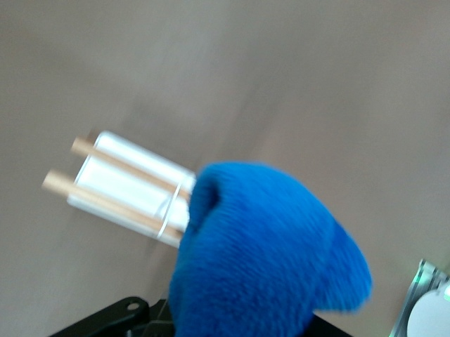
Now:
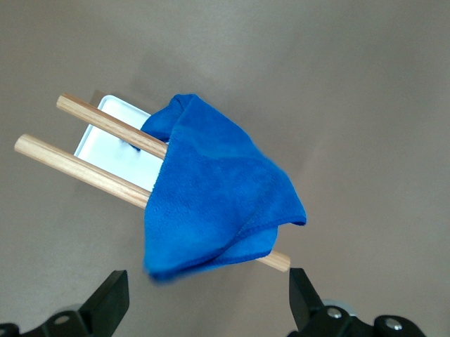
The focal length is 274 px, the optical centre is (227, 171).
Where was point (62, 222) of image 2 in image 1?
[58, 240]
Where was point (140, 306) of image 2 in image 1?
hidden
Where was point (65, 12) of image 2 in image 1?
[69, 66]
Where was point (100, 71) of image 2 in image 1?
[97, 112]
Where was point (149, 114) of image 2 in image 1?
[137, 148]
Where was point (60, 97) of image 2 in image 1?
[76, 139]
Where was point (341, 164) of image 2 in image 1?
hidden
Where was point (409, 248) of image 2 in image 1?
hidden
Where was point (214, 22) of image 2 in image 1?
[191, 75]
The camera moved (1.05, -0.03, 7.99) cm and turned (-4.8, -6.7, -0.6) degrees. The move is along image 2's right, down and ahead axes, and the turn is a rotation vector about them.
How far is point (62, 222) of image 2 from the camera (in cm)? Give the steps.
Same point in image 1: (58, 240)
Lens distortion: small
Corrected for the turn = (58, 240) rotated by (4.8, 6.7, 0.6) degrees = (101, 211)
Shift in x = 101 - 62 = 39 px
Pixels from centre = 101 - 227 = -126 px
Depth = (focal length · move right - pixels from centre · move ahead) / shift = (274 · 1.05 - (-126) · 7.99) / 39 = (287.7 - (-1006.74)) / 39 = 1294.44 / 39 = 33.2 cm
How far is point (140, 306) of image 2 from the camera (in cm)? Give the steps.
Same point in image 1: hidden, so can't triangulate
Depth ≈ 35.2 cm
